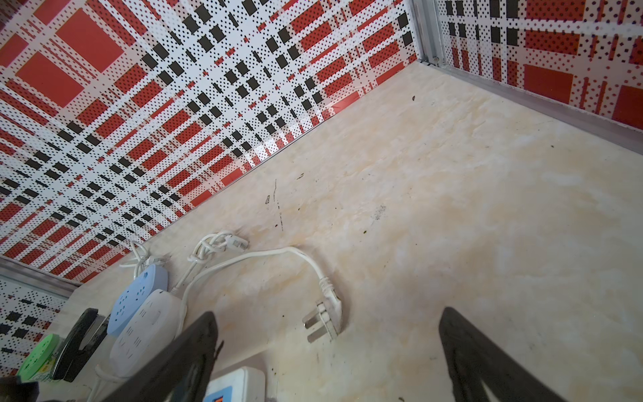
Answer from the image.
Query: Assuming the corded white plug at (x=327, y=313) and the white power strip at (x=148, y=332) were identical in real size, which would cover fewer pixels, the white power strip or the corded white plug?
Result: the white power strip
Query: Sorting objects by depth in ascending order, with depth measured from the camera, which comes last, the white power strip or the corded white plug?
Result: the white power strip
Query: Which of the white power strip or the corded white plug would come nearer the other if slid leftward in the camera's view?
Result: the corded white plug
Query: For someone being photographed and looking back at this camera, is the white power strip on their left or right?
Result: right
